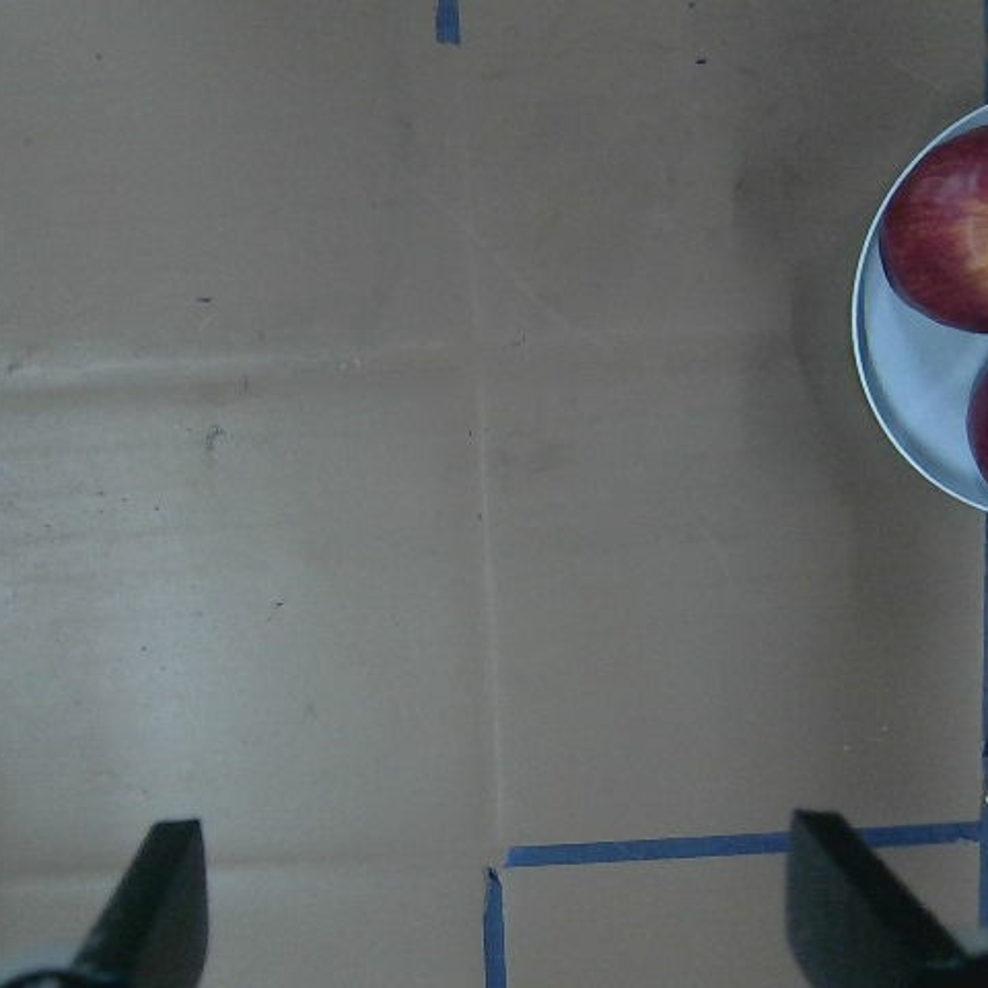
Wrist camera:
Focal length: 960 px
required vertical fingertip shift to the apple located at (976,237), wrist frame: up by 13.0cm
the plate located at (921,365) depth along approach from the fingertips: 26.8cm
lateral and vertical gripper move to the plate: right by 20.6cm, up by 8.5cm
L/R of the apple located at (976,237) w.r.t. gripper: right
